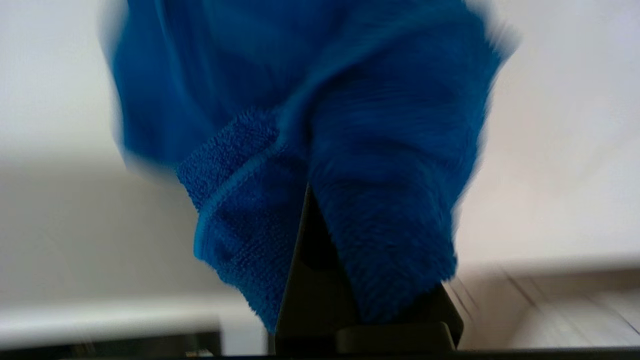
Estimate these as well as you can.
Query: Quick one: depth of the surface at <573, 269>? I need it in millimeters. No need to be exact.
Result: 265 millimetres.
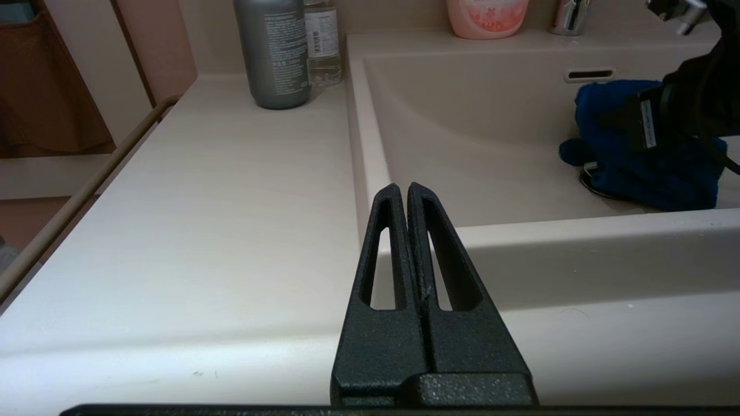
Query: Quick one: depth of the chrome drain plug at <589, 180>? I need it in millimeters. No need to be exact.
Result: 449 millimetres.
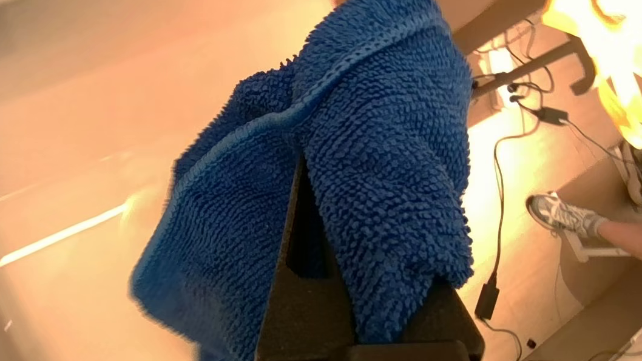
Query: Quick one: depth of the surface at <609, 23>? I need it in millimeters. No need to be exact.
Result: 565 millimetres.
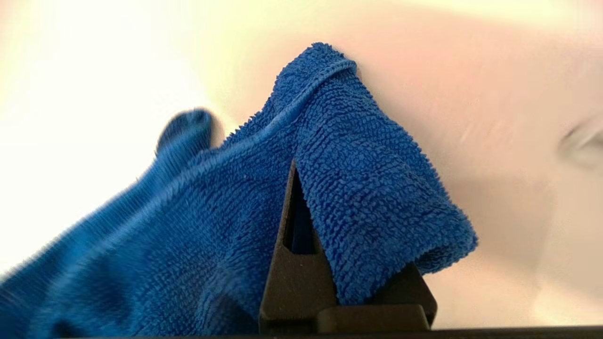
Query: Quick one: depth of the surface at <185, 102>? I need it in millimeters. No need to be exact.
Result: 186 millimetres.
